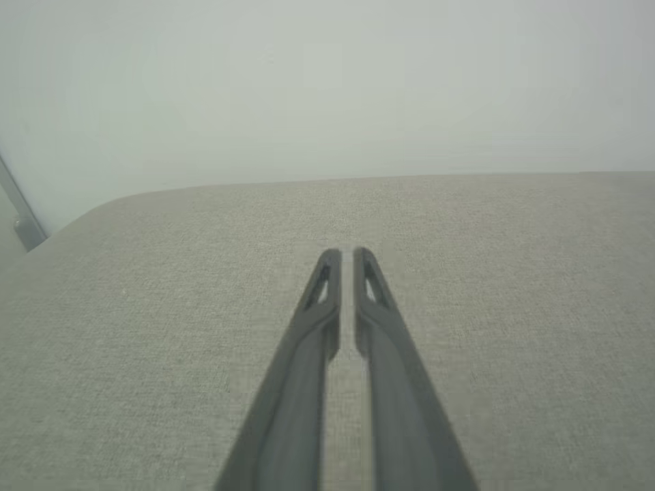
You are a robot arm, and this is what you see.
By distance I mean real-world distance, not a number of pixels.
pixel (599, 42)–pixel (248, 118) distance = 25.9in
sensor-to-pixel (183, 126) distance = 26.5in
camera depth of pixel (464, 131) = 24.9in
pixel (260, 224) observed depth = 15.2in
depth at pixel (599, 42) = 20.5in
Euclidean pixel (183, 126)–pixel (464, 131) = 21.8in
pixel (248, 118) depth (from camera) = 25.8in
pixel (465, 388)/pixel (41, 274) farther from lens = pixel (41, 274)
